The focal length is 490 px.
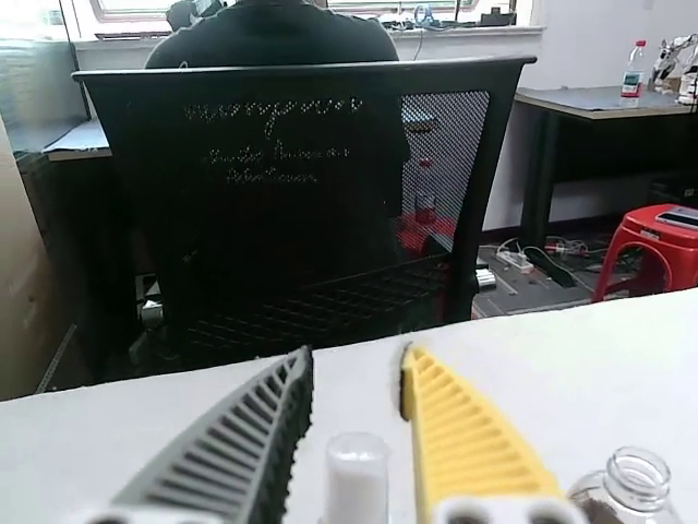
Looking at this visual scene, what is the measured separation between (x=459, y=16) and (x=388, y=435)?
7.188ft

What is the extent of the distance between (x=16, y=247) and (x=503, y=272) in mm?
1653

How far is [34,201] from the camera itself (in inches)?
49.11

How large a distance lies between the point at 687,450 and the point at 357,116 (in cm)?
42.2

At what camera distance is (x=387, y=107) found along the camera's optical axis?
1.803 feet

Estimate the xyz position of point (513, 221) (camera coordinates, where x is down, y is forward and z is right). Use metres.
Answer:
(-0.203, 2.332, 0.776)

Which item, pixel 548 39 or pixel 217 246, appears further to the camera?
pixel 548 39

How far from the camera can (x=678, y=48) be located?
1.885m

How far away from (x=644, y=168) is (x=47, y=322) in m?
2.239

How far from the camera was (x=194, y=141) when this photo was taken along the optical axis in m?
0.520

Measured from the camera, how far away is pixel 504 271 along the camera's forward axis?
2.028m

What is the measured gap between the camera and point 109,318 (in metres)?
1.652

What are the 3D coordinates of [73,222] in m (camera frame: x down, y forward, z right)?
(-0.126, 1.490, -0.830)

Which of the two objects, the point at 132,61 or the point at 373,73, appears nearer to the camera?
the point at 373,73

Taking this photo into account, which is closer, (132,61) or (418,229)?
(418,229)

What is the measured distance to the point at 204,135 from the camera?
519 millimetres

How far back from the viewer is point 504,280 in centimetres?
196.1

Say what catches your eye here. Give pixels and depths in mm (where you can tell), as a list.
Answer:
- bright window [125,10]
- dark desk [594,104]: 1738 mm
- black mesh-backed office chair [296,197]
